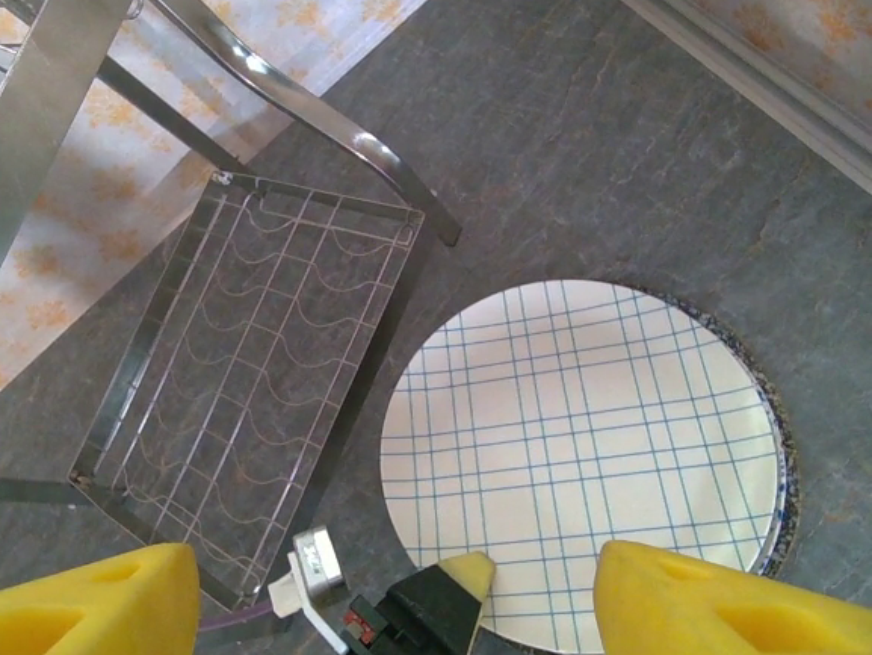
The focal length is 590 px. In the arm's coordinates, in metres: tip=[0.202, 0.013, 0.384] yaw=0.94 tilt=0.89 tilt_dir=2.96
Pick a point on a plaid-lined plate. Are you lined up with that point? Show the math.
Plaid-lined plate: pixel (585, 443)
Where the gripper would land if lowered straight down: (650, 549)
Offset right in the picture: about -0.035 m
Offset up in the picture: about 0.073 m
Picture right, in the arm's axes = (cos(yaw), sin(yaw)) = (cos(0.94), sin(0.94)) = (0.590, 0.808)
Picture up, in the arm's axes = (-sin(yaw), cos(yaw)) = (-0.808, 0.590)
Move = offset right * picture right + offset up * picture up = -0.035 * (0.590, 0.808) + 0.073 * (-0.808, 0.590) = (-0.080, 0.015) m
New position = tip + move = (0.202, 0.013) + (-0.080, 0.015) = (0.122, 0.028) m
Distance to move = sqrt((-0.080)^2 + 0.015^2) = 0.081 m
Lined up (within 0.02 m)? 0.081 >= 0.02, so no
